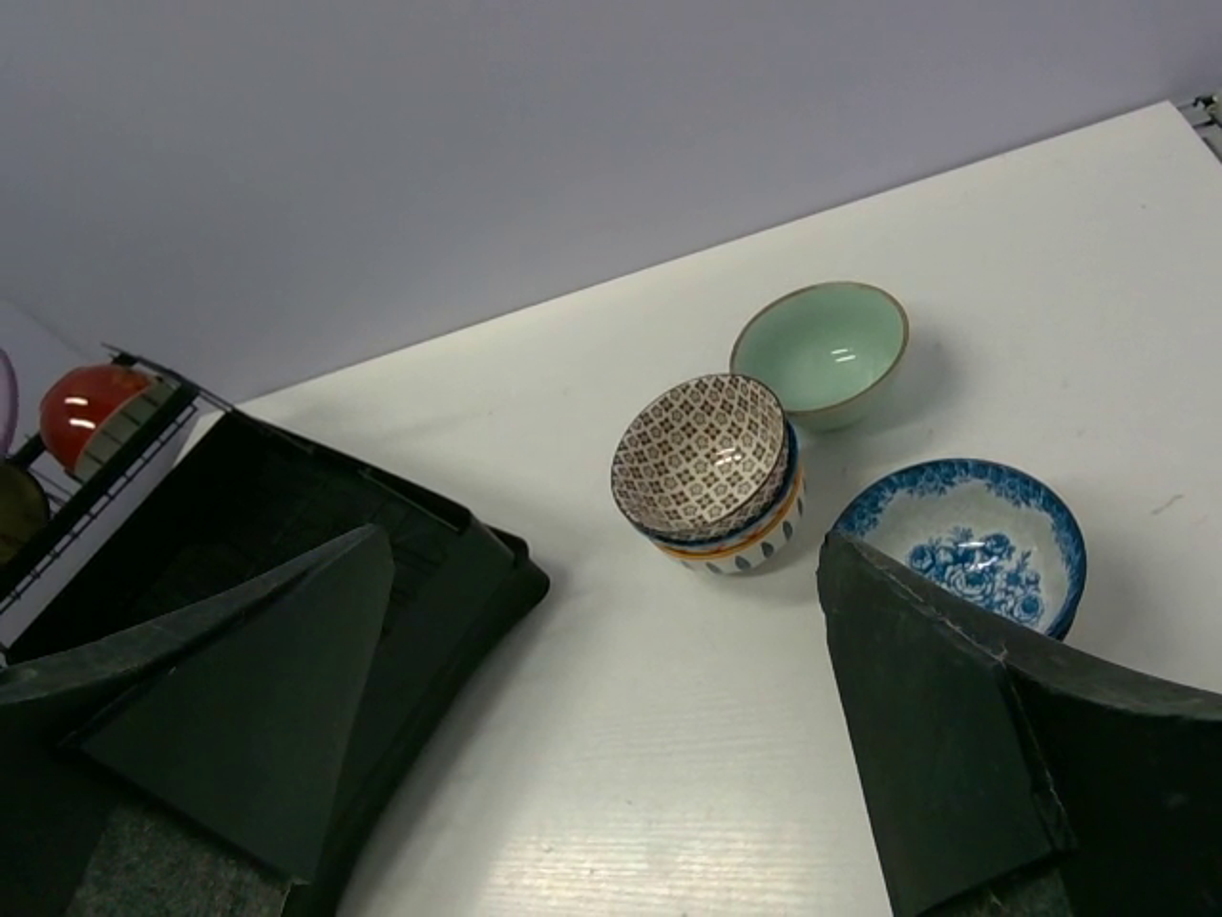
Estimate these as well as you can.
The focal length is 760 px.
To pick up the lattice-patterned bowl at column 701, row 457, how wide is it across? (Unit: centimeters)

It measures about 11.5 cm.

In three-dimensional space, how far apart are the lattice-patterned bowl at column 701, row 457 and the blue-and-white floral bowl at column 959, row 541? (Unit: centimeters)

About 15.6 cm.

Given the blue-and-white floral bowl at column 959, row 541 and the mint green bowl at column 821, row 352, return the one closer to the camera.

Going with the blue-and-white floral bowl.

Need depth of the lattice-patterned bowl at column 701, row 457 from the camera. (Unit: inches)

The lattice-patterned bowl at column 701, row 457 sits about 18.6 in away.

